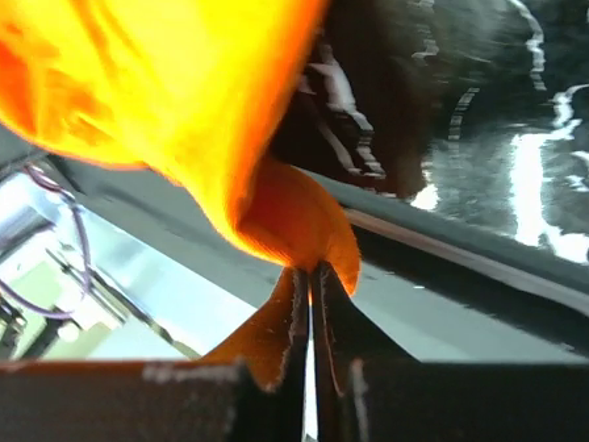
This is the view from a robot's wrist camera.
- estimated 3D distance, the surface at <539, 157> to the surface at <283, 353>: 3 inches.
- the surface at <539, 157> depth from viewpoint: 4 inches.
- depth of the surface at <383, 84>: 5 inches.
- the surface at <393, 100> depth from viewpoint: 5 inches.
